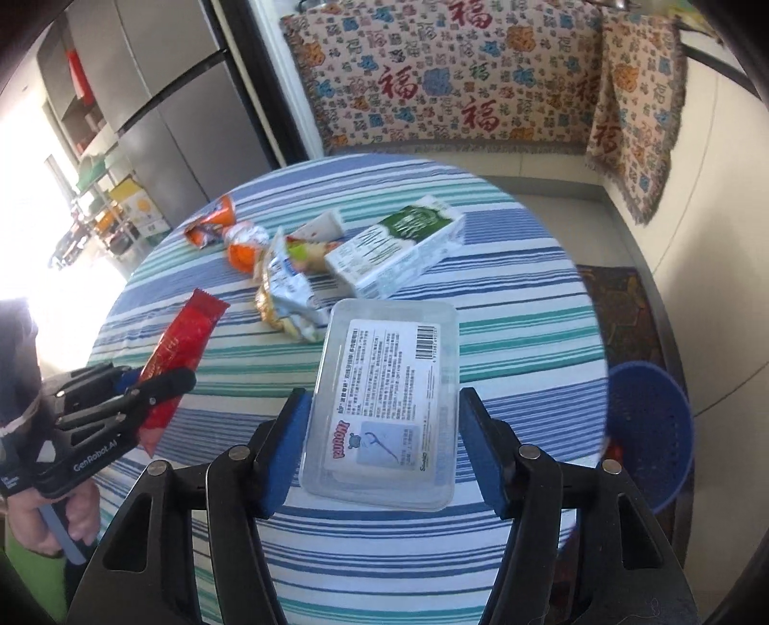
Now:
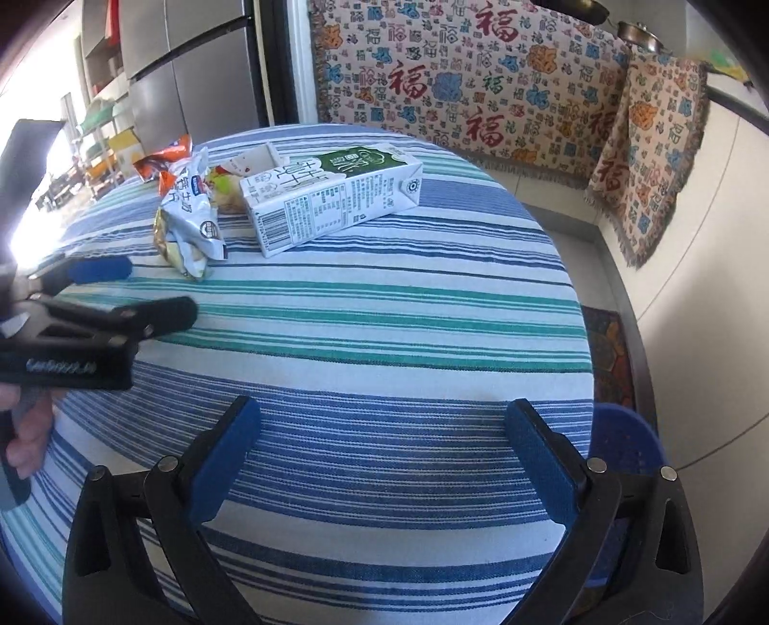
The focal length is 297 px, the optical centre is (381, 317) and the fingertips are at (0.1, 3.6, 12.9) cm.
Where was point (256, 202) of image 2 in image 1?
[353, 278]
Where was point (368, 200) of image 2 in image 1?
[430, 255]
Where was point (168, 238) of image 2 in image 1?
[279, 315]
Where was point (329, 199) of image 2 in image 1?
[405, 264]
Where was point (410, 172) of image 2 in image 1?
[456, 226]
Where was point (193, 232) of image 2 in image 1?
[301, 307]
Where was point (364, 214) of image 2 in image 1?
[428, 265]
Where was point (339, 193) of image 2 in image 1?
[411, 258]
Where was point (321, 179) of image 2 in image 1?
[395, 248]
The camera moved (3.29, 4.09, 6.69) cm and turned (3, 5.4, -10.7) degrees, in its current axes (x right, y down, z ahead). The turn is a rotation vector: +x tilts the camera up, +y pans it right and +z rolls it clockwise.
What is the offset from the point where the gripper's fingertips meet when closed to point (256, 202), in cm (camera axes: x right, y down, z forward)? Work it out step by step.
In image 1: (353, 278)
Lens distortion: too large to triangulate
Depth ≈ 14.4 cm
Right of the camera ≈ -6.9 cm
Down from the camera ≈ -6.4 cm
Offset = (right, down, depth) − fingertips = (-6.9, -6.4, 14.4) − (0.1, 3.6, 12.9) = (-7.0, -10.0, 1.5) cm
Would closing now pinch that exact spot? no
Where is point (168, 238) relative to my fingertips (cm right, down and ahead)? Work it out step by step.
In image 1: (279, 315)
Lens distortion: too large to triangulate
Depth ≈ 14.0 cm
Right of the camera ≈ -12.9 cm
Down from the camera ≈ -4.8 cm
Offset = (right, down, depth) − fingertips = (-12.9, -4.8, 14.0) − (0.1, 3.6, 12.9) = (-13.0, -8.4, 1.1) cm
Would closing now pinch that exact spot? no
